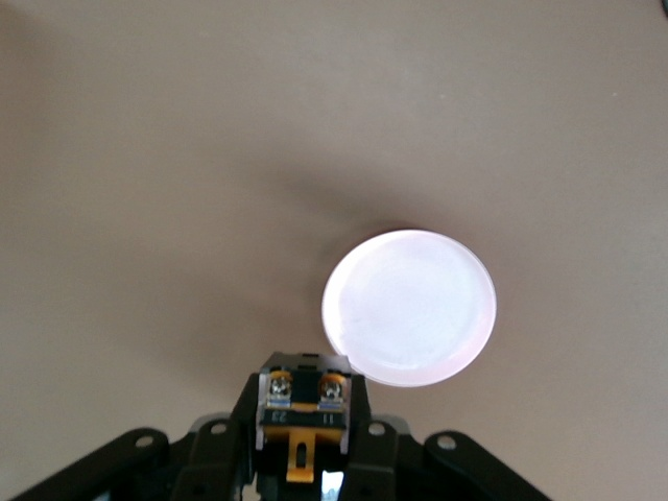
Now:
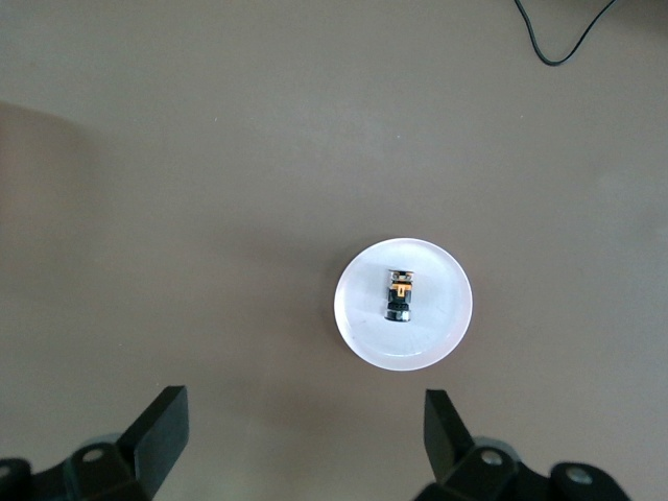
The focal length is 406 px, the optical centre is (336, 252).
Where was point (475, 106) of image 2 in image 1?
[554, 71]
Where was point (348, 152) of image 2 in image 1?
[372, 107]
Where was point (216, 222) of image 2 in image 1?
[192, 172]
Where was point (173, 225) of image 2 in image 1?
[138, 167]
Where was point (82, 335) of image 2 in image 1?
[22, 281]
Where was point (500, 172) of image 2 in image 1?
[566, 166]
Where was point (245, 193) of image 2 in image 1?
[233, 140]
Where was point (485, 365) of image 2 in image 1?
[492, 392]
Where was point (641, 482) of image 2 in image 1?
out of view
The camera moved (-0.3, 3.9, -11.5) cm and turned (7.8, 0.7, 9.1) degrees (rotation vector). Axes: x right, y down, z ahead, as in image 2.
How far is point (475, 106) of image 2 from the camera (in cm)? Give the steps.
Match in image 1: (554, 71)
Lens distortion: small
Without the rotation = (554, 71) rotated by (-7.8, -0.7, -9.1) degrees = (511, 105)
Parallax in x = 511 - 475 = 36 px
Pixels from centre = 511 - 336 = 175 px
Depth = (focal length * move right - pixels from centre * move ahead) / parallax = (406 * (-0.3) - 175 * (-11.5)) / 36 = (-121.8 - (-2012.5)) / 36 = 1890.7 / 36 = 52.5 cm
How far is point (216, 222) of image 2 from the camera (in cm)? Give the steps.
Match in image 1: (192, 172)
Lens distortion: small
Without the rotation = (192, 172) rotated by (-7.8, -0.7, -9.1) degrees = (182, 252)
Parallax in x = 182 - 216 = -34 px
Pixels from centre = 182 - 336 = -154 px
Depth = (focal length * move right - pixels from centre * move ahead) / parallax = (406 * (-0.3) - (-154) * (-11.5)) / (-34) = (-121.8 - 1771) / (-34) = -1892.8 / (-34) = 55.7 cm
